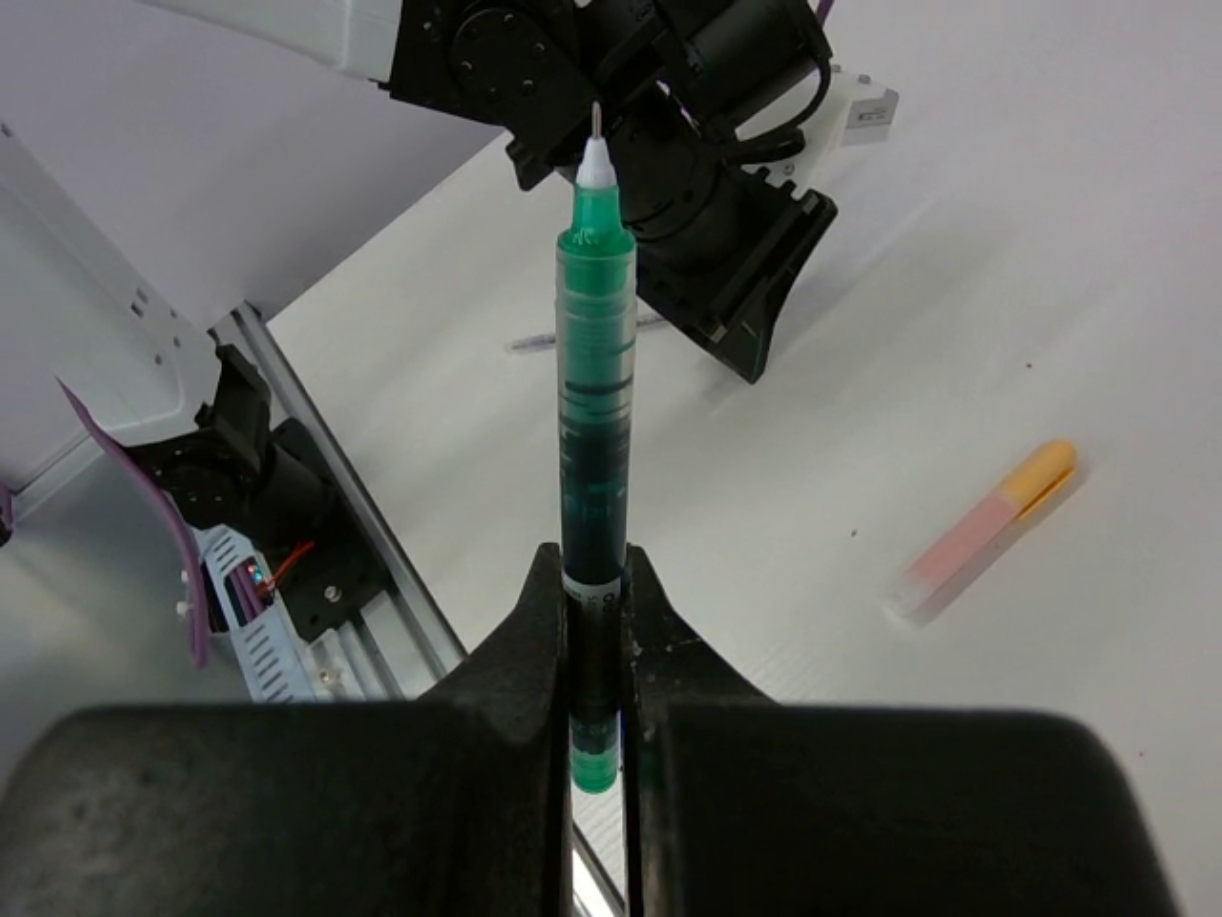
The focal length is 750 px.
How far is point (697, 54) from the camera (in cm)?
28.3
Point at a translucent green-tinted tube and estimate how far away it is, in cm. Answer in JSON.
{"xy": [596, 253], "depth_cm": 8.2}
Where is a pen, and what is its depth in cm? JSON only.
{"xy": [1051, 467], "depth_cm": 36.1}
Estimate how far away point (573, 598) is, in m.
0.113
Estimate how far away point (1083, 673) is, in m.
0.325
